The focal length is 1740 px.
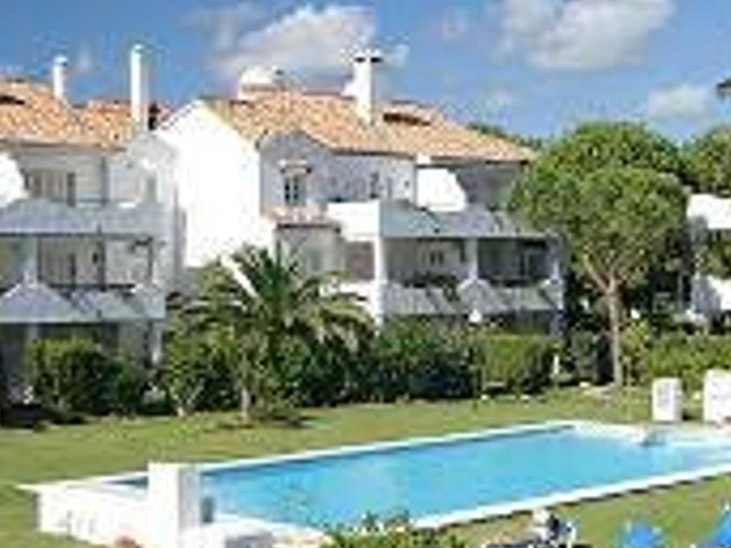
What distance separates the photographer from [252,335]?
4955cm

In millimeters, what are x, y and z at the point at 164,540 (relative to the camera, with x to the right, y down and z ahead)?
(-3158, 4209, 27668)

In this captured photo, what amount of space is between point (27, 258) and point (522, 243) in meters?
20.4

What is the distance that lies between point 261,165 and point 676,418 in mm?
19282

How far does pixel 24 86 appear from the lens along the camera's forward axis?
2542 inches

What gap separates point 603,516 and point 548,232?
3148 cm

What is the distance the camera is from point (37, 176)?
59.7m

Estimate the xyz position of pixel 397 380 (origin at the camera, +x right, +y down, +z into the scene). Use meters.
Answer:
(1.03, 3.40, 55.44)

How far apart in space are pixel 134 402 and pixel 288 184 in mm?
13414

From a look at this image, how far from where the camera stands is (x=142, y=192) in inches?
2440

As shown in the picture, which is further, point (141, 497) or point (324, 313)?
point (324, 313)

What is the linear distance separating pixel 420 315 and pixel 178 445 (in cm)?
1866

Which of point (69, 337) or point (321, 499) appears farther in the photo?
point (69, 337)

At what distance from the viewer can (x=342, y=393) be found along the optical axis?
53813 millimetres

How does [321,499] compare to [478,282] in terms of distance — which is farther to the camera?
[478,282]

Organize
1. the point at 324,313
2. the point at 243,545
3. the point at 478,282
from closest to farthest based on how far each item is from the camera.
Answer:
the point at 243,545 → the point at 324,313 → the point at 478,282

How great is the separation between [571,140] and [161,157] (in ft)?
49.2

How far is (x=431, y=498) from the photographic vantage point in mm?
36178

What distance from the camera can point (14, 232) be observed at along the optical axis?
52756mm

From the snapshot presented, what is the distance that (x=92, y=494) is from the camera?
96.3 ft

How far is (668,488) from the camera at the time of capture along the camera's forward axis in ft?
115

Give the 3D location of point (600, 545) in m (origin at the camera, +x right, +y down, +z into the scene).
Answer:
(3.90, 4.51, 28.61)

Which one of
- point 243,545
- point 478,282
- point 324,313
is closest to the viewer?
point 243,545
